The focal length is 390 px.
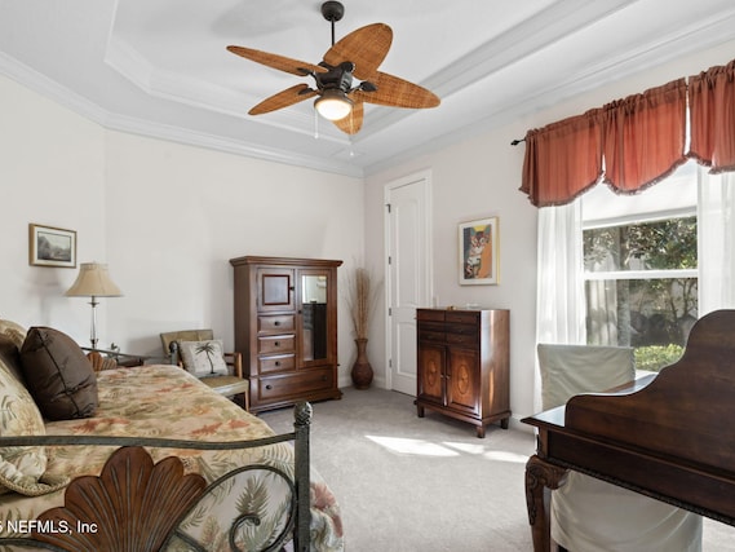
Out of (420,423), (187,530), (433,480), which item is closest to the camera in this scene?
(187,530)

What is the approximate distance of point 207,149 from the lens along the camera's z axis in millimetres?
4140

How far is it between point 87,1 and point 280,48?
1.16m

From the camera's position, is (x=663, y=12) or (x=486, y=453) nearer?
(x=663, y=12)

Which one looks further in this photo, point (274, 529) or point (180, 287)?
point (180, 287)

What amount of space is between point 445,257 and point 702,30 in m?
2.51

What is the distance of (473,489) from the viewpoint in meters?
2.38

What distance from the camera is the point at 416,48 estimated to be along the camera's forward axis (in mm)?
2886

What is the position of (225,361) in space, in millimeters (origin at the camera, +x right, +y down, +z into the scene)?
(-1376, 826, 3808)

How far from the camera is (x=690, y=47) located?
2.42 metres

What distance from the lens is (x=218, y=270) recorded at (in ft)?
13.7

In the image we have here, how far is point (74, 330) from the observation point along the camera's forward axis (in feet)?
10.7

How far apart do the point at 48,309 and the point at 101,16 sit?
217cm

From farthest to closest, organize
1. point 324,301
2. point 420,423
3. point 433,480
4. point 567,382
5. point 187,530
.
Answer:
point 324,301 → point 420,423 → point 433,480 → point 567,382 → point 187,530

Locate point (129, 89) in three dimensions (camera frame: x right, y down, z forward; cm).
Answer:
(-190, -149, 314)

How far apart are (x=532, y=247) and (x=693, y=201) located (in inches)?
42.8

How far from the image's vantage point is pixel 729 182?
226 cm

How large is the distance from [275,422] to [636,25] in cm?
401

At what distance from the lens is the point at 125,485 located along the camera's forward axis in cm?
103

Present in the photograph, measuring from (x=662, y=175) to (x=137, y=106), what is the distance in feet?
13.3

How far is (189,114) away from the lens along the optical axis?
3593 mm

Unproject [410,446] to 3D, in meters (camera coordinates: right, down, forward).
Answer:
(0.33, 1.32, 3.04)

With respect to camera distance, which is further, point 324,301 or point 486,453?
point 324,301
